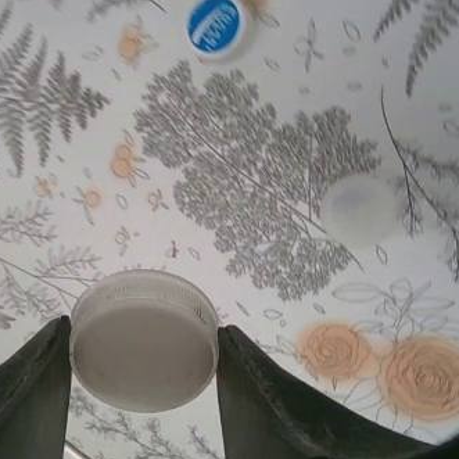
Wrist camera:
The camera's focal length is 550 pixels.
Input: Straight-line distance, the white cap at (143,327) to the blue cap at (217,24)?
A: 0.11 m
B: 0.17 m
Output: B
